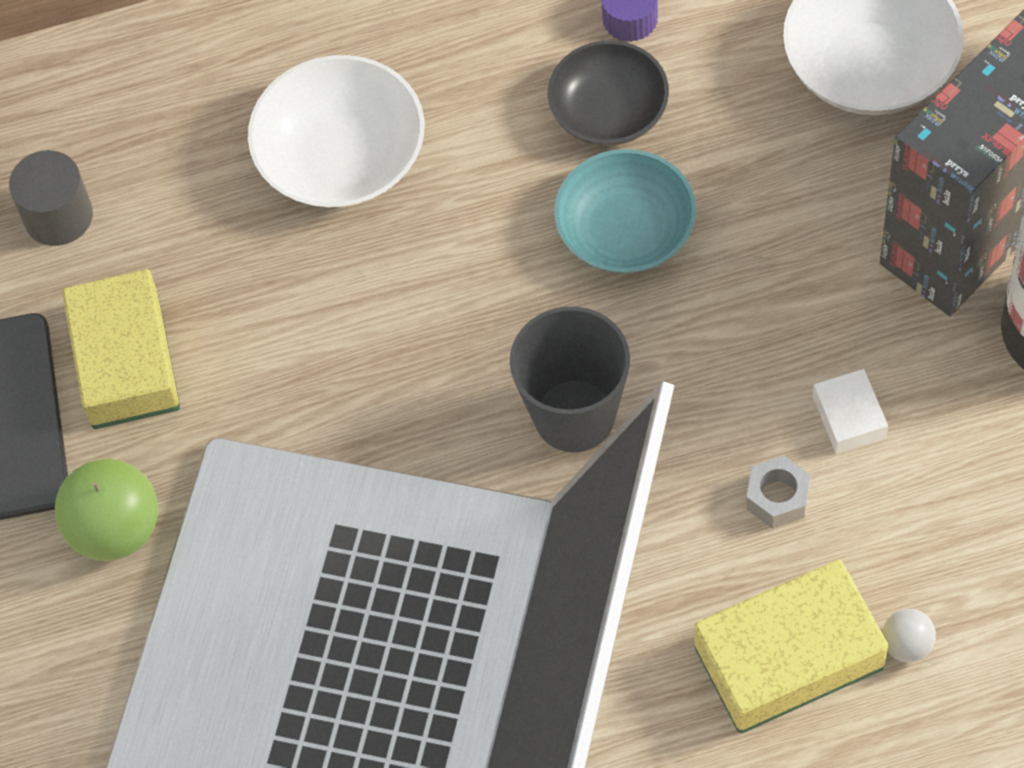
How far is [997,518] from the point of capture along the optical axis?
1.849 meters

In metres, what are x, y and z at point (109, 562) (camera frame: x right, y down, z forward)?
(-0.265, 0.118, 1.871)

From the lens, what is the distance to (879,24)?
2021 mm

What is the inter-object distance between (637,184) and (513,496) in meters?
0.253

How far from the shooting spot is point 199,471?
6.181ft

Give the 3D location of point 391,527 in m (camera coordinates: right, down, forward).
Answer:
(-0.079, 0.094, 1.858)

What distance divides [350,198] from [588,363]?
0.216m

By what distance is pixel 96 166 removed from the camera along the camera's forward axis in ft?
6.593

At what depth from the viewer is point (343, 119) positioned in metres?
2.011

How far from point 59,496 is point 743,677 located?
0.457m

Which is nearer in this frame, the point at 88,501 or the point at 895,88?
the point at 88,501

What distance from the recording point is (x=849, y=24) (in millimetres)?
2021

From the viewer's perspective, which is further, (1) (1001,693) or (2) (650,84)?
(2) (650,84)

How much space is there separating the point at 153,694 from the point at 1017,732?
54.8 centimetres

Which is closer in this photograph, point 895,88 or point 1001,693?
point 1001,693

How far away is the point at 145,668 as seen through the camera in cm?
182.3

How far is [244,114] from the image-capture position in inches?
79.61
